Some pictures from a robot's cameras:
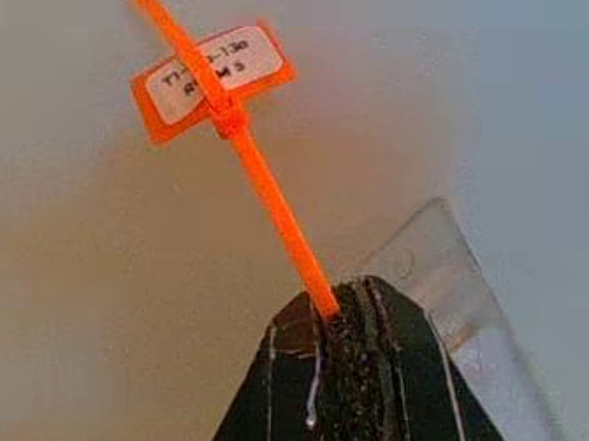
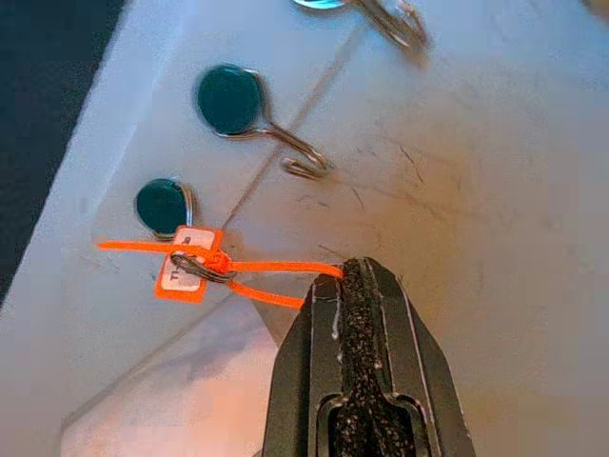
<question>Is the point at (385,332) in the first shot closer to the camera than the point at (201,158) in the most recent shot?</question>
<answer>Yes.</answer>
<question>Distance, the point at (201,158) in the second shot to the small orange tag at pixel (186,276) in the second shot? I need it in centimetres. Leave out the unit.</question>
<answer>3.6</answer>
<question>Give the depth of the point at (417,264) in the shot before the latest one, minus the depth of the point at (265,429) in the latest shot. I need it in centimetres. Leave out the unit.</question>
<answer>5.3</answer>
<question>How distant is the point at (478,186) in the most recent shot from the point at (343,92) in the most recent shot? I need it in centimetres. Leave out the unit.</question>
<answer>4.7</answer>
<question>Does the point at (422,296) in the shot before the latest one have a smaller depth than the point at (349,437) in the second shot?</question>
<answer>No.</answer>
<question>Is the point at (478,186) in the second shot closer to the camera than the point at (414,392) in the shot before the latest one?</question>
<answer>No.</answer>
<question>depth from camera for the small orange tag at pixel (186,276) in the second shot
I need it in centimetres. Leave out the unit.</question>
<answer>11.8</answer>
